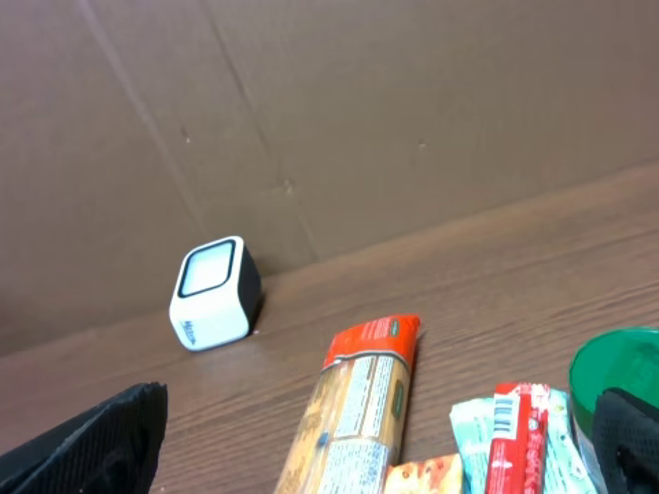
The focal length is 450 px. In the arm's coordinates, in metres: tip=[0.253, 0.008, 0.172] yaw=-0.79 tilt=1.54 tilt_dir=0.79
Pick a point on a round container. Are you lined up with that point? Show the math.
Round container: pixel (647, 361)
Spot straight below the gripper: below the picture
Error right in the picture ≈ 0.094 m
Error up in the picture ≈ 0.091 m
Picture right, in the arm's axes = (cos(yaw), sin(yaw)) = (cos(-0.79), sin(-0.79)) = (0.704, -0.710)
Picture up, in the arm's axes = (-sin(yaw), cos(yaw)) = (0.710, 0.704)
Move = error right × picture right + error up × picture up = 0.094 × (0.704, -0.710) + 0.091 × (0.710, 0.704) = (0.131, -0.003) m
Target = tip + move = (0.253, 0.008) + (0.131, -0.003) = (0.384, 0.005) m
Length of the move = √(0.131² + (-0.003)²) = 0.131 m
Lined up (within 0.02 m)? 0.131 ≥ 0.02, so no
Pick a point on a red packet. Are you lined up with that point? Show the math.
Red packet: pixel (512, 404)
Spot straight below the gripper: below the picture
Error right in the picture ≈ 0.032 m
Error up in the picture ≈ 0.129 m
Picture right, in the arm's axes = (cos(yaw), sin(yaw)) = (cos(-0.79), sin(-0.79)) = (0.704, -0.710)
Picture up, in the arm's axes = (-sin(yaw), cos(yaw)) = (0.710, 0.704)
Move = error right × picture right + error up × picture up = 0.032 × (0.704, -0.710) + 0.129 × (0.710, 0.704) = (0.114, 0.068) m
Target = tip + move = (0.253, 0.008) + (0.114, 0.068) = (0.367, 0.076) m
Length of the move = √(0.114² + 0.068²) = 0.133 m
Lined up (within 0.02 m)? 0.133 ≥ 0.02, so no
